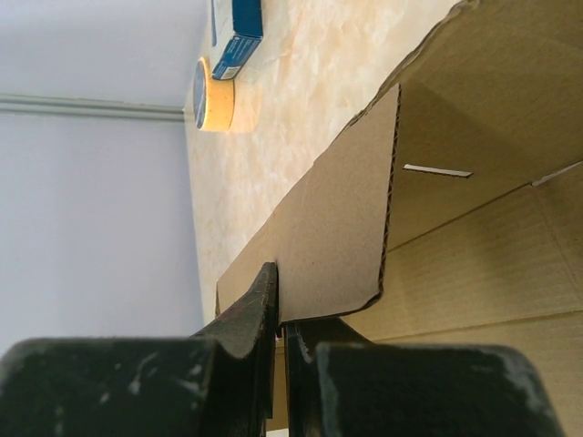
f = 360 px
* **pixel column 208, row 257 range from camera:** 71 cm.
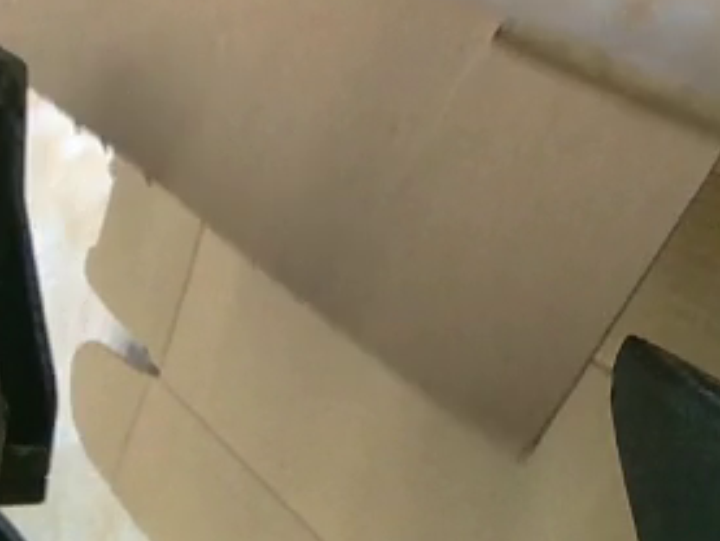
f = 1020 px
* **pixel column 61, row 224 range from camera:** 43 cm.
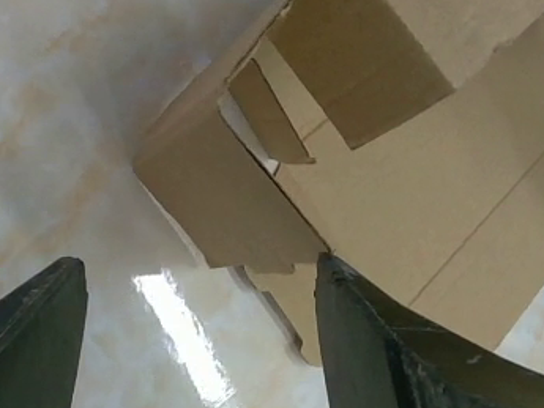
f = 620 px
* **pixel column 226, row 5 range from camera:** 25 cm.
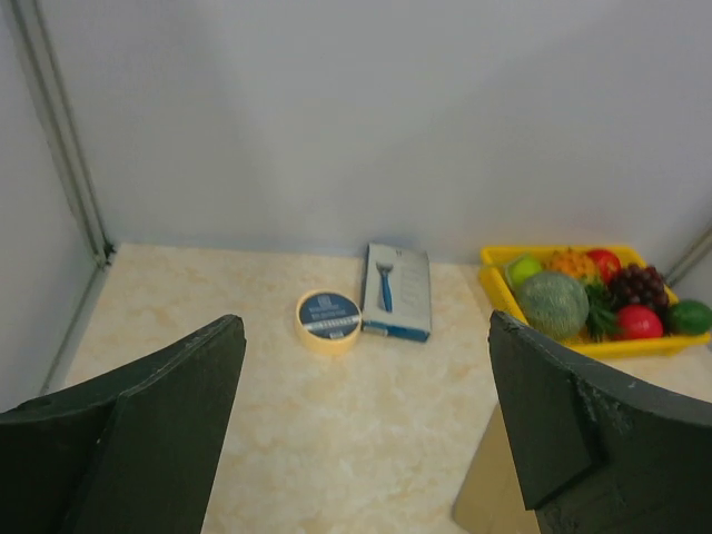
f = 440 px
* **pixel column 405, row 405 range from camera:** 63 cm.
